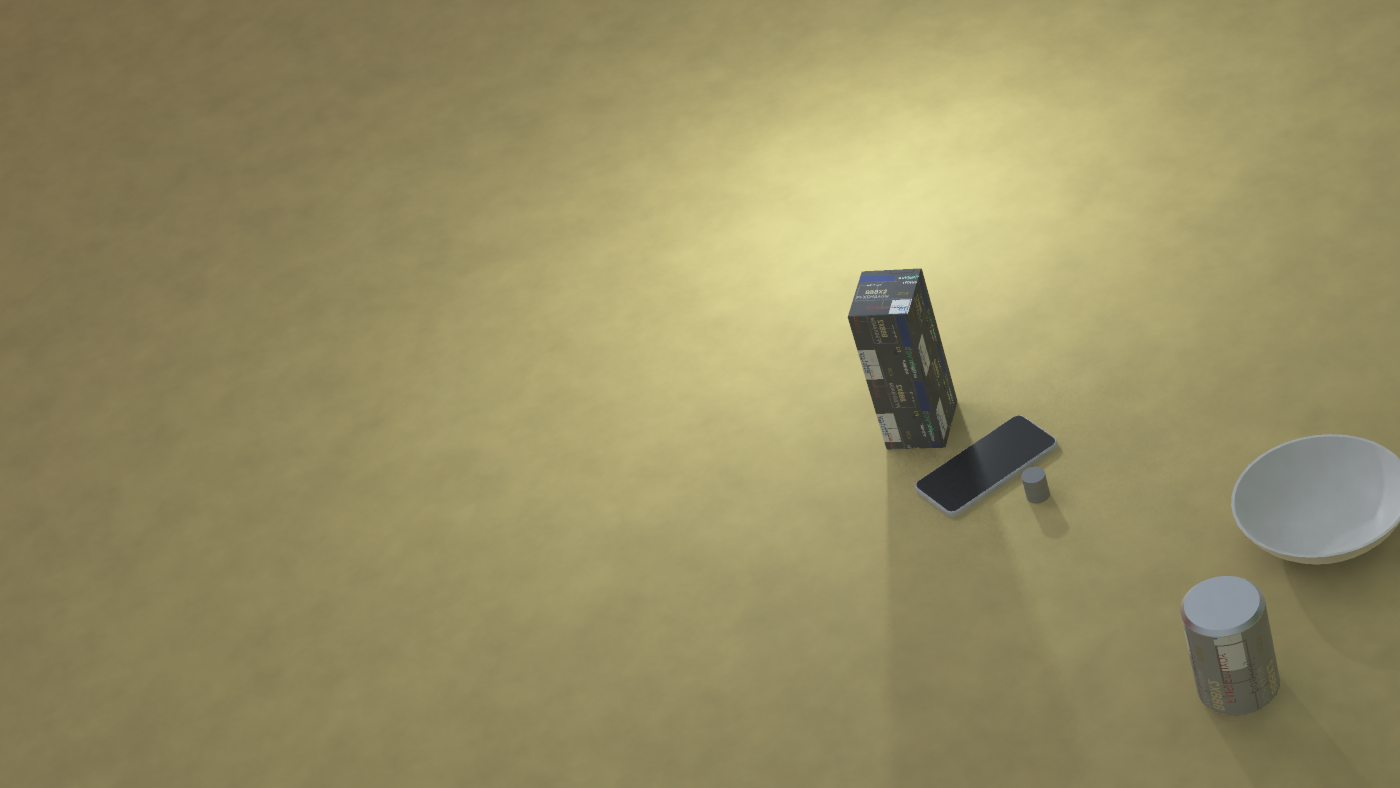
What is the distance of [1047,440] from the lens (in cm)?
286.6

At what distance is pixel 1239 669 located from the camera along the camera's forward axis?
8.181 feet

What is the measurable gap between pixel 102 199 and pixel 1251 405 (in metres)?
1.61

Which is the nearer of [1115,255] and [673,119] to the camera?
[1115,255]

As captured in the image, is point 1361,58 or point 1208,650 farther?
point 1361,58

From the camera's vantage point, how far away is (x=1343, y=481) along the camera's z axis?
271.0 cm

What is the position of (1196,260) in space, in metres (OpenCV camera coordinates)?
(0.529, -0.142, 3.033)

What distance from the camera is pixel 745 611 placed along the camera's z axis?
2804 millimetres

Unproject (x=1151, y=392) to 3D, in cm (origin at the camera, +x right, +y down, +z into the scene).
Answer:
(45.9, -0.2, 289.3)

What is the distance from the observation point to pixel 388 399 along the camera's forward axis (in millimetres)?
3220

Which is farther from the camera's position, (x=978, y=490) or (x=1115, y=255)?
(x=1115, y=255)

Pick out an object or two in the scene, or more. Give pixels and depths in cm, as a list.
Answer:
- phone [986,466]: 286.1 cm
- bowl [1319,498]: 271.0 cm

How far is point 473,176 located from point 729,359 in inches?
22.19

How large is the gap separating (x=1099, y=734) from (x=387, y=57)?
1.64m

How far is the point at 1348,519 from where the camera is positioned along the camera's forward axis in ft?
8.79

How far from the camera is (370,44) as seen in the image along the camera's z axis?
12.572 feet

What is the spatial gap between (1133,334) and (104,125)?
1.57 meters

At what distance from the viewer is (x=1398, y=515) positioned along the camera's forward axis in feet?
8.64
